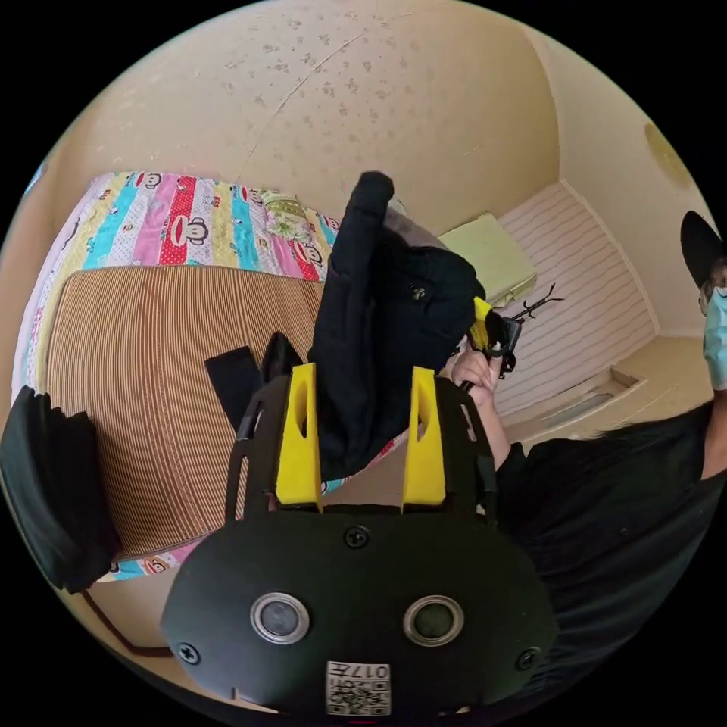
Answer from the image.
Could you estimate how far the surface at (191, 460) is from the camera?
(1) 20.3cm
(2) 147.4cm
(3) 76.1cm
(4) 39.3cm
4

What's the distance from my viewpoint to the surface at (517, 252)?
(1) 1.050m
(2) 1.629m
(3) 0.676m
2

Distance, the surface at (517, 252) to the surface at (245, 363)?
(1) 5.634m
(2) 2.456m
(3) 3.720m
2

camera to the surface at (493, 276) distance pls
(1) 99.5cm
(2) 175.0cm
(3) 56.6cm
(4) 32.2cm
2

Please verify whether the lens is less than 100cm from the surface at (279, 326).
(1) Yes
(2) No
1

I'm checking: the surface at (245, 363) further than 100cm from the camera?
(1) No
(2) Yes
1

